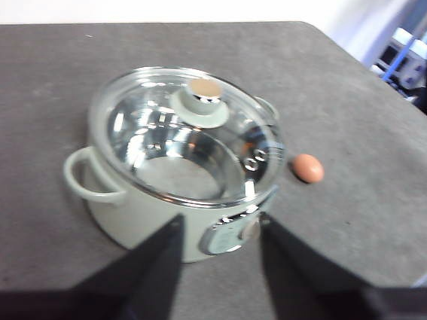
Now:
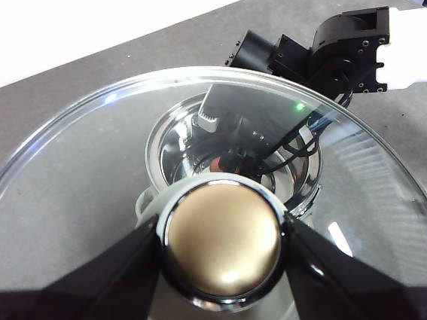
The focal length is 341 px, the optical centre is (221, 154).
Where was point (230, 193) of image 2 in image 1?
moved
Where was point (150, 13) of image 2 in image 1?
[123, 2]
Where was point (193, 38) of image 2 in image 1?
[162, 40]
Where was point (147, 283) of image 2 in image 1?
on the gripper
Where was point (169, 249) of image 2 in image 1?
moved
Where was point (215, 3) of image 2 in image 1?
[189, 16]
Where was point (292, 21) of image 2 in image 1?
[259, 52]
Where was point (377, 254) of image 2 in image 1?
hidden
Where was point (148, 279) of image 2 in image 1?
on the gripper
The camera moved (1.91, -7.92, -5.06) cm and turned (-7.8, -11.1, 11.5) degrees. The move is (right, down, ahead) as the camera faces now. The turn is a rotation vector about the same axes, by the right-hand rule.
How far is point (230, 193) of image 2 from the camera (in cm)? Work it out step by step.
Same point in image 1: it moved, so can't triangulate
Estimated depth ≈ 11.6 cm
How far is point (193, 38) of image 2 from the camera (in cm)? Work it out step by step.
Same point in image 1: (162, 40)
Lens distortion: small
Without the rotation = (162, 40) rotated by (7.8, 11.1, -11.5) degrees = (200, -3)
Disparity in y = -3 - 38 = -41 px
Pixels from centre = -3 - 154 = -157 px
Depth = (focal length × move down - pixels from centre × move ahead) / disparity = (341 × (-7.92) - (-157) × (-5.06)) / (-41) = (-2700.72 - 794.42) / (-41) = -3495.14 / (-41) = 85.2 cm
